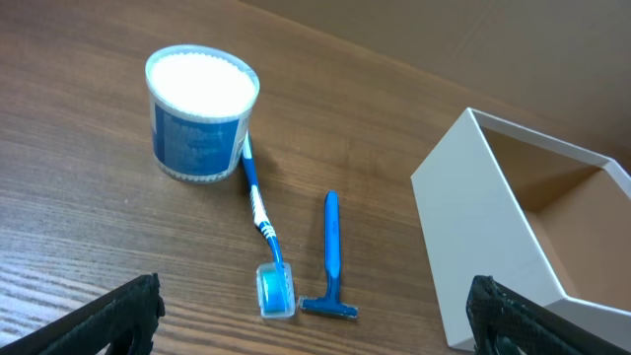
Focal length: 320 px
What's the forward offset of the white-lidded blue jar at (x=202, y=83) from the fingertips along the tool axis? In cm, please. Leave out the unit.
17

how far left right up down to get on the white-lidded blue jar
In cm, please. Leave out the unit. Positive means left and up.
8, 3

Tell me whether the jaws would still fall short of the blue razor at (x=327, y=306) once pushed 7 cm along their axis. Answer yes or no.
yes

Does reaching the blue toothbrush at (x=274, y=281) mean moving the hand left or right?
left

For the hand to aim right at the blue razor at (x=327, y=306), up or down according to its camera?
down

What's the depth of the blue toothbrush at (x=274, y=281) in this frame? In cm, please. Leave out the unit.
23

